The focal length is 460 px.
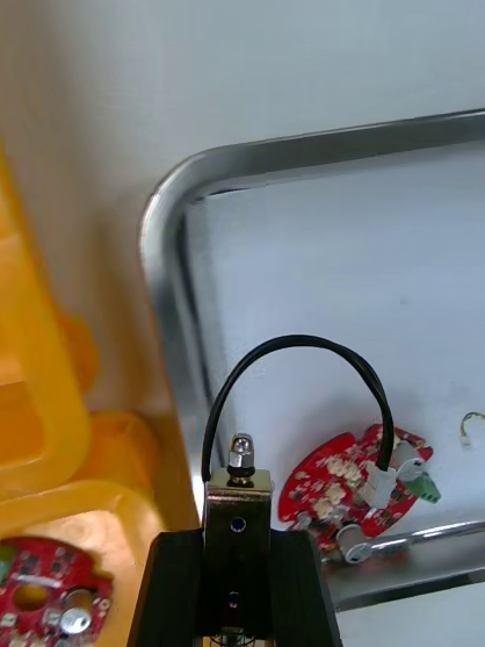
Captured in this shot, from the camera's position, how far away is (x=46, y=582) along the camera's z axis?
0.254m

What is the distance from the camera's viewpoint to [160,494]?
0.828ft

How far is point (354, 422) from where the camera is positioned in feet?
0.823

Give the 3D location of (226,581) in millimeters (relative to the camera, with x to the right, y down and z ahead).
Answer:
(-3, 55, 96)

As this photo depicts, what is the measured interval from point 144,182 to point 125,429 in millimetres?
119

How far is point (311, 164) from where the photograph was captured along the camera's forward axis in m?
0.180

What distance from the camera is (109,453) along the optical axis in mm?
196

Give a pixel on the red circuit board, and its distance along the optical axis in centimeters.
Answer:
[353,491], 25.5 centimeters

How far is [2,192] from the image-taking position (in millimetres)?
135

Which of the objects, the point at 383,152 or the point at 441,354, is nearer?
the point at 383,152

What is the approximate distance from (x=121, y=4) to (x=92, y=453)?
18.2 centimetres

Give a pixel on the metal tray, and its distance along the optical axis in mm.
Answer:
(163,243), 185 mm

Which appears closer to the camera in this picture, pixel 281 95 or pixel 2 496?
pixel 2 496

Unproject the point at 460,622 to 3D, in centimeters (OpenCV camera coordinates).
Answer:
(15.7, 21.6, 32.5)

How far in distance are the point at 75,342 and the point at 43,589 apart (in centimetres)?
15.8

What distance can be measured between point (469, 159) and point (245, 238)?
110 mm

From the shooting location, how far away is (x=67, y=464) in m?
0.166

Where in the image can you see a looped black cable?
(299,344)

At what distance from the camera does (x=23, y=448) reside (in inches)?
6.67

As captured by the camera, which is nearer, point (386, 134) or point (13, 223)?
point (13, 223)
